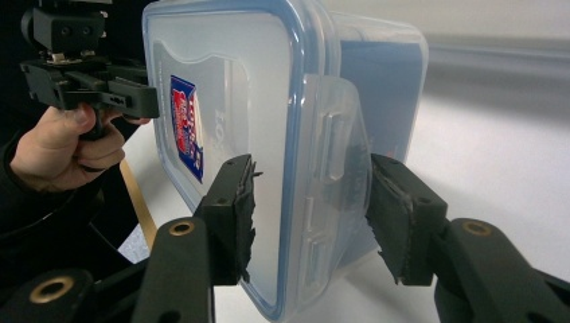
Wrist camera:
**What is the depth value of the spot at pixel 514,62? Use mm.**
179 millimetres

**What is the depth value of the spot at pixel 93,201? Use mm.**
378 millimetres

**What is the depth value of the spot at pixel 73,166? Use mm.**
297 millimetres

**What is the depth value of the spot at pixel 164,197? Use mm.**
325 millimetres

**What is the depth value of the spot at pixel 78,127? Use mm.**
247 millimetres

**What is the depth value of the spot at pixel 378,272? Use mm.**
164 millimetres

